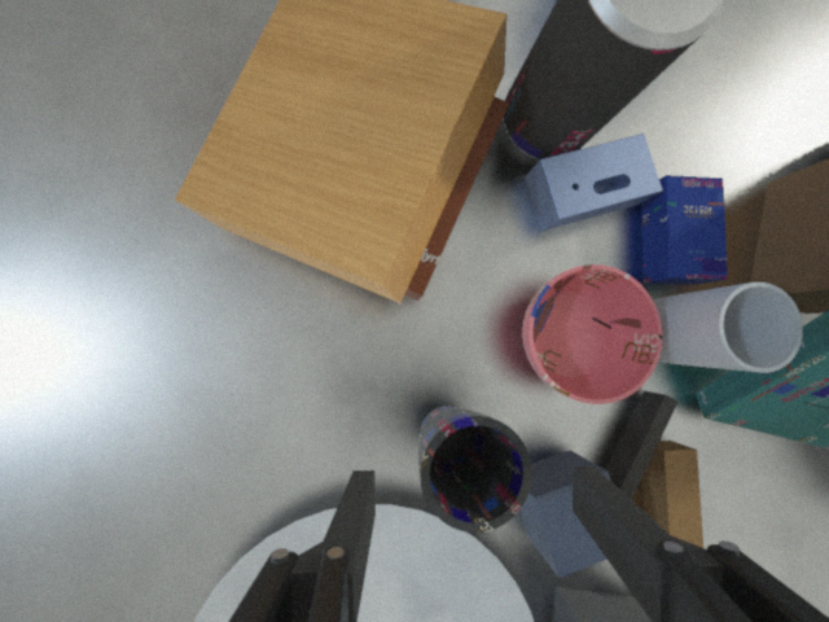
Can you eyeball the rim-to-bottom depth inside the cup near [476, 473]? about 3.0 inches
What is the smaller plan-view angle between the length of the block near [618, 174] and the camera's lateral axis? about 16 degrees
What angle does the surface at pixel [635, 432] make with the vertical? about 0 degrees
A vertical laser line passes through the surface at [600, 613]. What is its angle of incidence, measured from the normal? about 90 degrees
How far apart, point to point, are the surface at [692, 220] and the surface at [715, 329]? about 3.4 inches
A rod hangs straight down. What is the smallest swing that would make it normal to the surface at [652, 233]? about 90 degrees
